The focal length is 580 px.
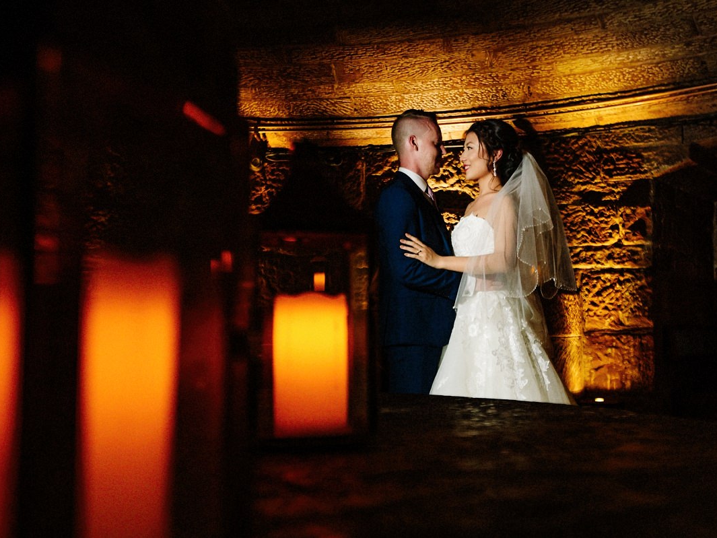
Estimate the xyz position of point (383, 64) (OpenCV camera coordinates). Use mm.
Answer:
(125, -1023, 2878)

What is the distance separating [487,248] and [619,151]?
93cm

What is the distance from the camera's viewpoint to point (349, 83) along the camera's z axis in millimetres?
3042

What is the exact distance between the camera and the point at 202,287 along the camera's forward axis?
0.22m

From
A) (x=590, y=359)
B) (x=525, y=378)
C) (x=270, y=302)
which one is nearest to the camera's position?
(x=270, y=302)

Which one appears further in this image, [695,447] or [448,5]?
[448,5]

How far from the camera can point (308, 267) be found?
0.46 m

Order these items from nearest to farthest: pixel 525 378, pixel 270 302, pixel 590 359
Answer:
pixel 270 302
pixel 525 378
pixel 590 359

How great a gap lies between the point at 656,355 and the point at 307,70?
226cm

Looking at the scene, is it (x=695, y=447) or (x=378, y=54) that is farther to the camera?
(x=378, y=54)

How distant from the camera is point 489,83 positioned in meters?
2.95

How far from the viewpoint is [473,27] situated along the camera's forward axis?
102 inches

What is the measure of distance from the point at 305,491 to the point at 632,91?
3.05m

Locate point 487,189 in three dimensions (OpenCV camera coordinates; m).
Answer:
(0.68, -0.42, 3.03)

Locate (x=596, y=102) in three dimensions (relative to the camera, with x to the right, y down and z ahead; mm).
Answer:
(1218, -853, 2931)

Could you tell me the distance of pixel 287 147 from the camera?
3.45 meters

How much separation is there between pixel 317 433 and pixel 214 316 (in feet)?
0.85

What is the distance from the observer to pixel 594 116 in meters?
3.02

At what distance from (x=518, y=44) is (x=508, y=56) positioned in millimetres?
89

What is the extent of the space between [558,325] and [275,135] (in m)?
1.93

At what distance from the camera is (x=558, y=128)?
312 centimetres

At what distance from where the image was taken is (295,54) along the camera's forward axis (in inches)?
113

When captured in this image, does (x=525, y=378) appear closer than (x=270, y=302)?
No
